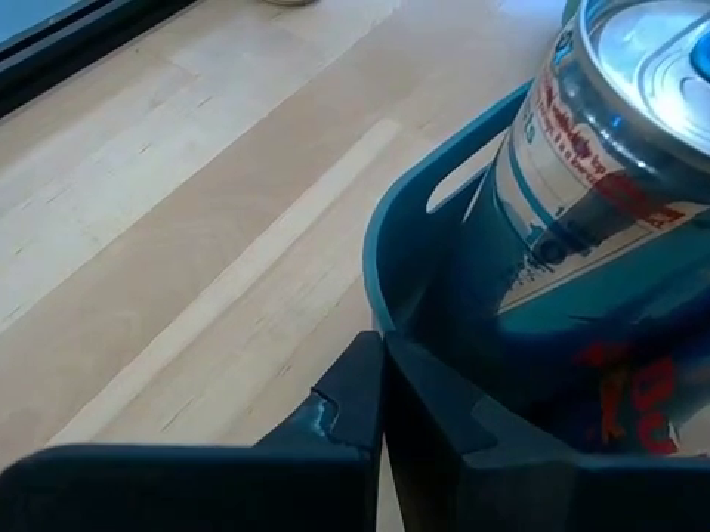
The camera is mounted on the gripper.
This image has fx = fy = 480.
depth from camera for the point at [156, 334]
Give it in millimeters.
183 mm.
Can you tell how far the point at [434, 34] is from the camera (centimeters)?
30.3 cm.
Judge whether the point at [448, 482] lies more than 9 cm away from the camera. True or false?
False.
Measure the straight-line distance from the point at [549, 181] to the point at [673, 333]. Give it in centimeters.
4.4 cm.
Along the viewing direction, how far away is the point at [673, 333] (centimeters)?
10.0 cm.
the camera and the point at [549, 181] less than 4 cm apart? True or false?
False.
